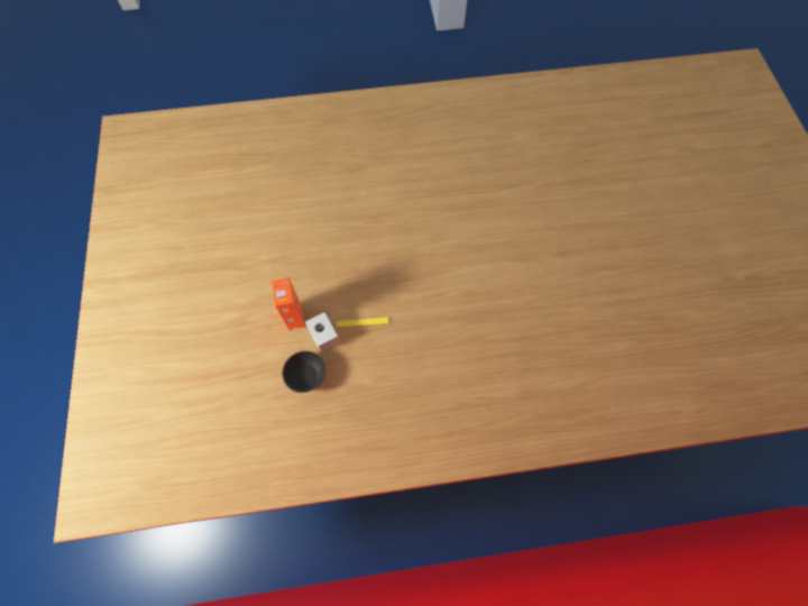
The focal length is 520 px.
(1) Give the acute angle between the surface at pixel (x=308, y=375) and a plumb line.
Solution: 90 degrees
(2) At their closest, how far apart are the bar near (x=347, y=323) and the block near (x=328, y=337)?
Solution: 1 cm
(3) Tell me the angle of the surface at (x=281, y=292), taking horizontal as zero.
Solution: 0 degrees
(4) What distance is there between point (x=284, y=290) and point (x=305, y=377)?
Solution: 19 cm
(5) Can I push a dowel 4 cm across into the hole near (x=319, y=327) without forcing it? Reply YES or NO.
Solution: NO
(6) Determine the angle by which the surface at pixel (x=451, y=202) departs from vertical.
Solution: 90 degrees
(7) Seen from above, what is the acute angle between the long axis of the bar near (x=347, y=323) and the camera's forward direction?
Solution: 85 degrees
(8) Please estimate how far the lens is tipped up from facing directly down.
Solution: 23 degrees
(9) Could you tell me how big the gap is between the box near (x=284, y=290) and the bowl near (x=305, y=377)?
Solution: 6 cm
